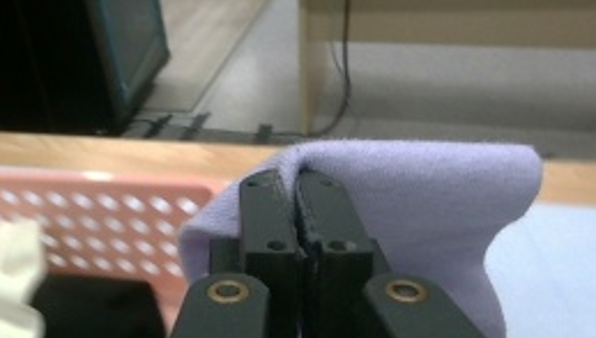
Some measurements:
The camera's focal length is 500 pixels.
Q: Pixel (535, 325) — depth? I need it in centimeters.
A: 27.7
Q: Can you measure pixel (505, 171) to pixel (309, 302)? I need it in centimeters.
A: 5.7
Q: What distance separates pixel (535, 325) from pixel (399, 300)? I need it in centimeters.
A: 24.5
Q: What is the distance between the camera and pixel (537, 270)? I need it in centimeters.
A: 30.9
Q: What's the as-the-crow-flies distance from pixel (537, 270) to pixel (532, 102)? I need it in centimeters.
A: 171.9
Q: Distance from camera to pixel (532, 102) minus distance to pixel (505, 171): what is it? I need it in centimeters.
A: 174.8
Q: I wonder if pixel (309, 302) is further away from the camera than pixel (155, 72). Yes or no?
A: No
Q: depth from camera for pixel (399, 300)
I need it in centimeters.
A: 7.0
